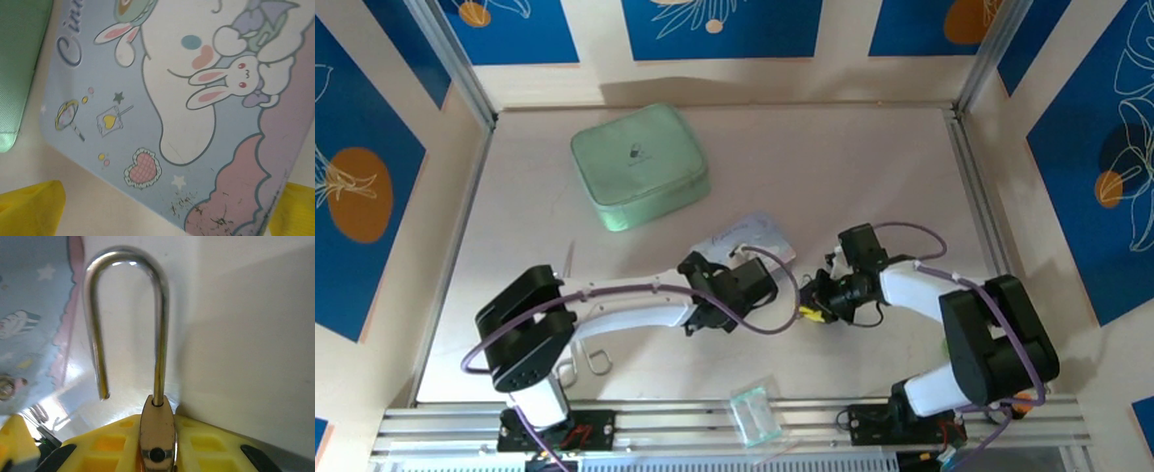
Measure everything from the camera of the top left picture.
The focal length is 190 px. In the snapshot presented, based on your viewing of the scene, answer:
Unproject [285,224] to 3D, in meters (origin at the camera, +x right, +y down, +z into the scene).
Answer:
(0.050, 0.043, 0.076)

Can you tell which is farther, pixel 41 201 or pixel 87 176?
pixel 87 176

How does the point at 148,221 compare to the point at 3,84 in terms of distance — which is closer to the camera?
the point at 148,221

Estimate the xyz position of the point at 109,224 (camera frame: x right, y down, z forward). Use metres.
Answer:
(-0.049, 0.108, 0.192)

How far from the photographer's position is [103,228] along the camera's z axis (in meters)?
0.197

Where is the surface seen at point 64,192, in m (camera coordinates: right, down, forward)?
(-0.046, 0.037, 0.094)

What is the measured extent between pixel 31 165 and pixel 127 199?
6.13 inches

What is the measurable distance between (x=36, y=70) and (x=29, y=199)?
210 millimetres

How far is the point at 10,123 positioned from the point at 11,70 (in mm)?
67

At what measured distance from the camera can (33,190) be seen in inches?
3.22

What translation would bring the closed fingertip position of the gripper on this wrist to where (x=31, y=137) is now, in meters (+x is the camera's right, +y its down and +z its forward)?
(-0.168, -0.007, 0.158)

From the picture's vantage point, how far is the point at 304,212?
66 millimetres

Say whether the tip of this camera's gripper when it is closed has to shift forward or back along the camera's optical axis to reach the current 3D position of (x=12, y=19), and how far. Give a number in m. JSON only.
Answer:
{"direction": "forward", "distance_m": 0.097}

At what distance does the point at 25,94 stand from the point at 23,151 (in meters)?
0.084

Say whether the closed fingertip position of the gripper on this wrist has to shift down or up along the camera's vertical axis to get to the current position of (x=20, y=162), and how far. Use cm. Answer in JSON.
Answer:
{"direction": "down", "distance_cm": 2.8}

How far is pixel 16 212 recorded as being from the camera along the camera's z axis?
6.5cm

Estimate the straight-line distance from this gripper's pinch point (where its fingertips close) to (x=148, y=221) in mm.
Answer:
99

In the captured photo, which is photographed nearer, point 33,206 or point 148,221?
point 33,206

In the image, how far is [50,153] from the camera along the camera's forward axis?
0.768 feet

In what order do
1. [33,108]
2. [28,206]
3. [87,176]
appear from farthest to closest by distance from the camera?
[33,108], [87,176], [28,206]

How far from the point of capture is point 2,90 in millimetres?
209

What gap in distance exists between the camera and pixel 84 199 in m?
0.208

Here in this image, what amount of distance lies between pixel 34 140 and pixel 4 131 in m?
0.034

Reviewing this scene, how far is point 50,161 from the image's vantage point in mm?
234

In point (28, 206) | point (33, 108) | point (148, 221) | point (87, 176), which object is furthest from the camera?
point (33, 108)

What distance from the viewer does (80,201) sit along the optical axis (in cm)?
21.1

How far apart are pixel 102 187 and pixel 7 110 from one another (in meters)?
0.145
